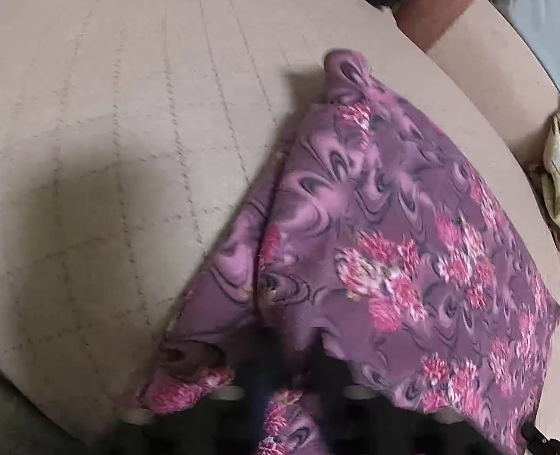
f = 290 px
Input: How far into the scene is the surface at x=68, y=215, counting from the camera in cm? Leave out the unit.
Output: 11.5
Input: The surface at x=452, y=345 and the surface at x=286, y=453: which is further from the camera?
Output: surface at x=452, y=345
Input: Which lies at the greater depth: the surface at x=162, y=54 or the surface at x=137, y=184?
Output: surface at x=162, y=54
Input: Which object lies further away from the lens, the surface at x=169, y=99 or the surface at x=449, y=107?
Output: surface at x=449, y=107
